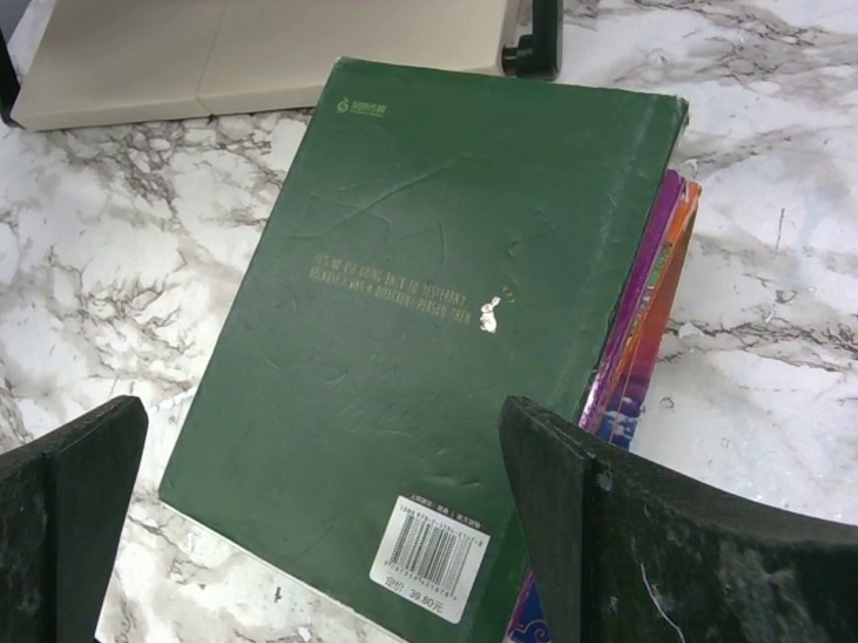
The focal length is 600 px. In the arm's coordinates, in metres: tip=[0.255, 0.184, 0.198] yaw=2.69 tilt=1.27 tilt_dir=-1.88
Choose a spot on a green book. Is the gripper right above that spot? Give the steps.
Green book: pixel (428, 301)
Going straight down, the gripper lands at: (420, 453)
Gap right in the image ≈ 0.008 m
Gap up in the image ≈ 0.057 m
Image right, in the arm's axes = (cos(yaw), sin(yaw)) = (cos(2.69), sin(2.69)) = (-0.900, 0.436)
Image up, in the arm's axes = (-sin(yaw), cos(yaw)) = (-0.436, -0.900)
Move = gap right × image right + gap up × image up = 0.008 × (-0.900, 0.436) + 0.057 × (-0.436, -0.900) = (-0.032, -0.048) m
New position = tip + move = (0.255, 0.184) + (-0.032, -0.048) = (0.223, 0.136) m
Distance to move = √((-0.032)² + (-0.048)²) = 0.058 m
Lined up (within 0.02 m)? 0.058 ≥ 0.02, so no
